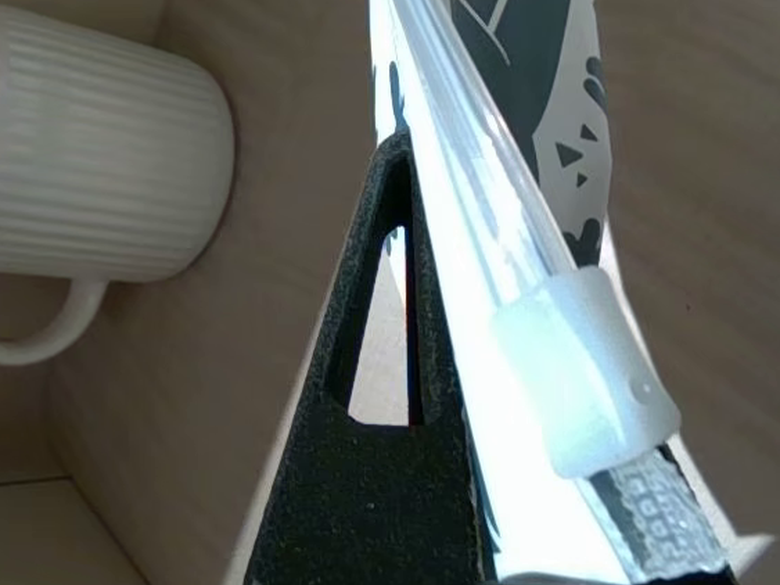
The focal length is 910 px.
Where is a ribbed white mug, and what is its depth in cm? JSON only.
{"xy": [65, 133], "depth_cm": 28.9}
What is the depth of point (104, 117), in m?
0.301
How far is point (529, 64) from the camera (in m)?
0.140
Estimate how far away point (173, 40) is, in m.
0.387
